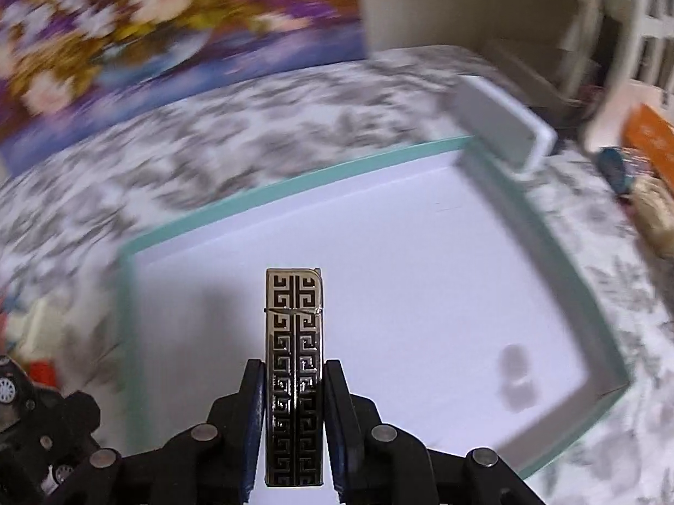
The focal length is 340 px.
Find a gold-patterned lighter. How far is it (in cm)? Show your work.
Position in the image: (293, 291)
Opposite edges: (267, 377), (321, 377)
Apparent size = 321 - 267 = 54 px
Real size: about 1.8 cm
Distance = focal length * real size / apparent size = 340 * 1.8 / 54 = 11.3 cm
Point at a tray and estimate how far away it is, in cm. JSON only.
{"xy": [460, 316], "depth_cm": 19.2}
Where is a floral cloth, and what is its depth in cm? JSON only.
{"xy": [51, 230], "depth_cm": 29.8}
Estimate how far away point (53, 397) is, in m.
0.11
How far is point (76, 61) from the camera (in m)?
0.30
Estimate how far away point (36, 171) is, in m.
0.39
